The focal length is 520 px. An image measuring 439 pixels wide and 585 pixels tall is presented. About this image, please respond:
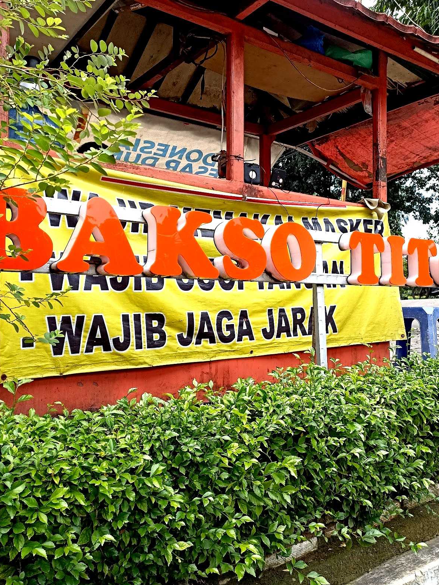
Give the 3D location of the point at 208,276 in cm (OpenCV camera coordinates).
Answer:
(-7, -10, 335)

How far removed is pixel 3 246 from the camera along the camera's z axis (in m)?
2.61

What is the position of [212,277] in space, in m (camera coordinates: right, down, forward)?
(-0.05, -0.10, 3.36)

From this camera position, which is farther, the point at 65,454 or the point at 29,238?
the point at 29,238

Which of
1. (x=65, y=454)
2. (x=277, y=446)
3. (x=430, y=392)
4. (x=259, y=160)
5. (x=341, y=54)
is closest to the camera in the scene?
(x=65, y=454)

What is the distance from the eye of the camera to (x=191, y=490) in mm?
2136

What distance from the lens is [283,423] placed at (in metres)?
2.44

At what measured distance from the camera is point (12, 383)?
2.71 meters

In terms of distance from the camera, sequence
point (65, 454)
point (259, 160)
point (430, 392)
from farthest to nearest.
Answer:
1. point (259, 160)
2. point (430, 392)
3. point (65, 454)

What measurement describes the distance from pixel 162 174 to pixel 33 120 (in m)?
2.28

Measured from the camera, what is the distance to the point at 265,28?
4.80m

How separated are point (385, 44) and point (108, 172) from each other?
10.2 ft

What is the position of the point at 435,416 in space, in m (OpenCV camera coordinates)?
(1.31, 0.75, 3.09)

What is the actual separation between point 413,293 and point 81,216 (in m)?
17.1

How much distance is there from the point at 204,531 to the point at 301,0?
4.10 meters

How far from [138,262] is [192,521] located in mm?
1666

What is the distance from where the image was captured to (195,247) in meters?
3.30

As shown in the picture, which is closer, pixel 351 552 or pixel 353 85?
pixel 351 552

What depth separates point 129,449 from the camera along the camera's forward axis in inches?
81.9

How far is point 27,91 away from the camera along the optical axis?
6.35ft

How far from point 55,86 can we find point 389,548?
2.62 metres

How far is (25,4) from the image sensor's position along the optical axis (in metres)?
1.86
